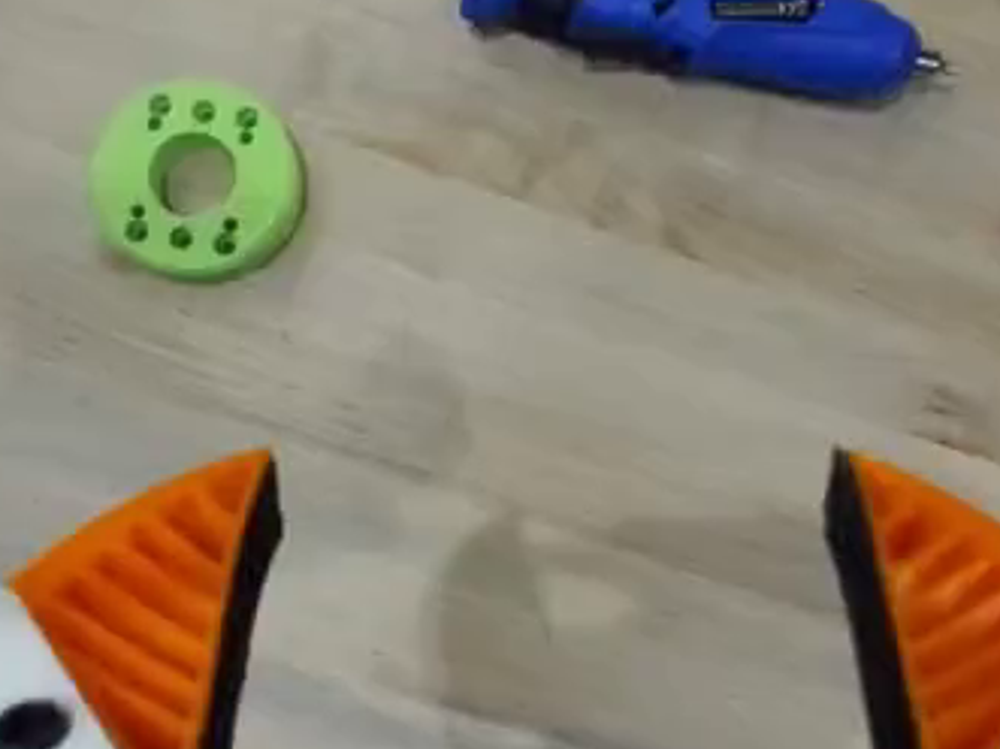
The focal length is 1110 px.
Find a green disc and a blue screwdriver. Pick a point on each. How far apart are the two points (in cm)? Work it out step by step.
Green disc: at (188, 116), depth ≈ 48.6 cm
Blue screwdriver: at (645, 7), depth ≈ 48.2 cm
Offset across the image ≈ 20.6 cm
Depth offset = 48.6 - 48.2 = 0.4 cm
Total distance = sqrt(offset across the image^2 + depth offset^2) = sqrt(20.6^2 + 0.4^2) = 20.6 cm
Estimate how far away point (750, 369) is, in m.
0.511
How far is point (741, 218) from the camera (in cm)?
51.7
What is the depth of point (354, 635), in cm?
49.0
